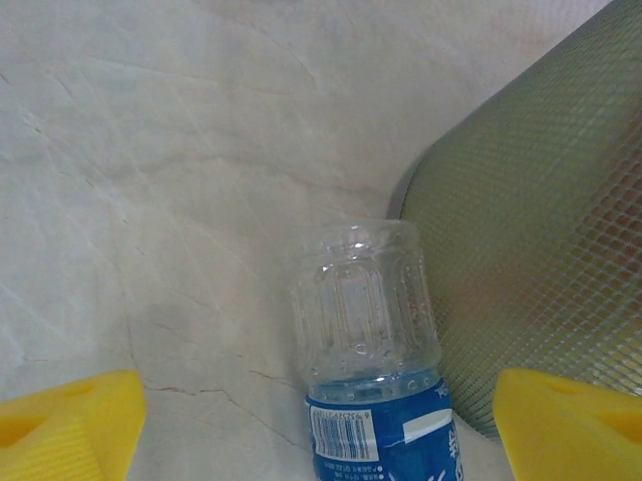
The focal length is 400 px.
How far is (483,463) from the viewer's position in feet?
0.752

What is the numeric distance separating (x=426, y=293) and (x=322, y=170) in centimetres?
9.3

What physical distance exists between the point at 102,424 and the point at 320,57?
0.229 metres

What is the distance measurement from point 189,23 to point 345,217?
5.45 inches

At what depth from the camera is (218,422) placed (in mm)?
182

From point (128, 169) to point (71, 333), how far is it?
0.078 metres

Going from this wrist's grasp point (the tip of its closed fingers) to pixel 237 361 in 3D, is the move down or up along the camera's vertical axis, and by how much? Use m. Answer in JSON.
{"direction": "down", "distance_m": 0.023}

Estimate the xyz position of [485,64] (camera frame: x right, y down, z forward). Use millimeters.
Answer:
(130, -136, 299)

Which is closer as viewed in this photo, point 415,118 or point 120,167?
point 120,167

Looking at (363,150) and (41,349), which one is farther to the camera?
(363,150)

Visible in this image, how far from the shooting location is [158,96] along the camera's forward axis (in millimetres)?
201

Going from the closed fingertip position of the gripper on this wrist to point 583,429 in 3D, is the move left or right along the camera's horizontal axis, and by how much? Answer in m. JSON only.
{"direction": "right", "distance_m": 0.044}

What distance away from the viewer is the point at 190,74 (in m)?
0.210

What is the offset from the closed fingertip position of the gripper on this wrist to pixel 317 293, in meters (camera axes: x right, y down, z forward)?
(0.000, -0.013, 0.080)

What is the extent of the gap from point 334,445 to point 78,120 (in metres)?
0.185

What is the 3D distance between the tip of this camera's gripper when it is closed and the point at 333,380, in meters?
0.071

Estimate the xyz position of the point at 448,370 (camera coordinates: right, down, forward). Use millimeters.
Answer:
(64, 62, 189)

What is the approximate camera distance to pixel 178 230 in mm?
192

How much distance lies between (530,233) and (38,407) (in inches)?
5.75

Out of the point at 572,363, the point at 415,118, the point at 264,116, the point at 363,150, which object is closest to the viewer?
the point at 572,363

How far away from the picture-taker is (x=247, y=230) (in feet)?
0.672

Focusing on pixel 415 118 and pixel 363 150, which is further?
pixel 415 118

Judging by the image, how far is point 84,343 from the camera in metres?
0.168

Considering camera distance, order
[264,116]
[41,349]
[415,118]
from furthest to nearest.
[415,118] > [264,116] > [41,349]

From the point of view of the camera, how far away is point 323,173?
0.228m

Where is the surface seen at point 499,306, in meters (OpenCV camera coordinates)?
(0.071, 0.025, 0.152)

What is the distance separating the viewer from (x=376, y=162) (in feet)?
0.800
